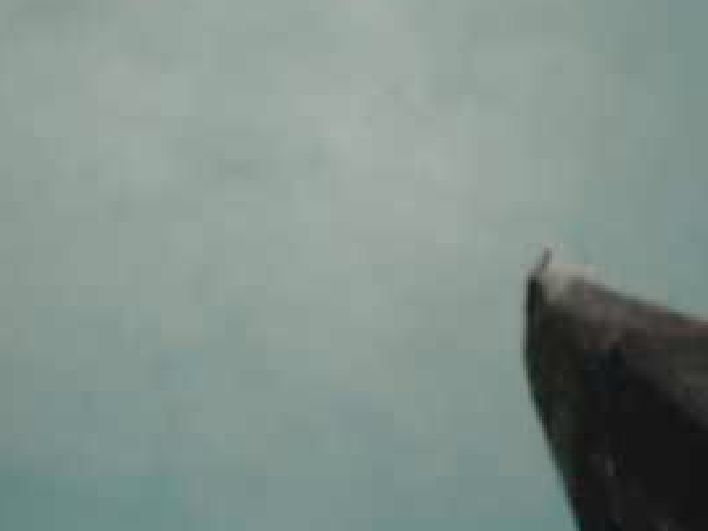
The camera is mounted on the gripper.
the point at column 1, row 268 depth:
27.8 centimeters.
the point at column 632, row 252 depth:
30.1 centimeters.
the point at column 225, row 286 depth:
28.4 centimeters.
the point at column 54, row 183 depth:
28.7 centimeters.
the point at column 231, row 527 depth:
26.6 centimeters.
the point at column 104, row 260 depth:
28.2 centimeters.
